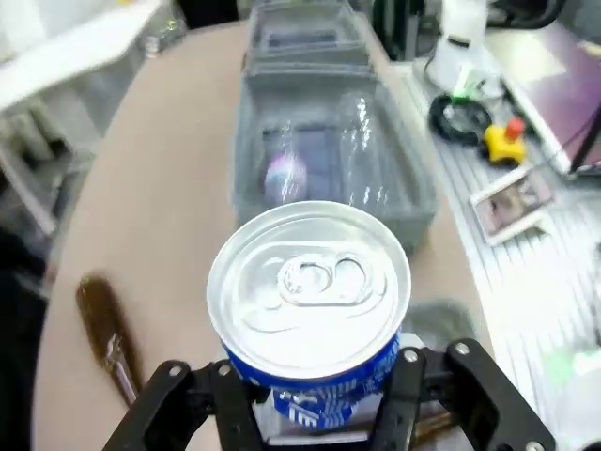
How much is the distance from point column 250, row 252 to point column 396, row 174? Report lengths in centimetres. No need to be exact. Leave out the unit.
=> 37
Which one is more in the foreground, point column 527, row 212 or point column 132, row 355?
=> point column 132, row 355
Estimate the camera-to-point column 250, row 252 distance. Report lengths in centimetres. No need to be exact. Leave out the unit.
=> 11
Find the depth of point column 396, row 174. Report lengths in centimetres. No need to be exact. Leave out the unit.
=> 44
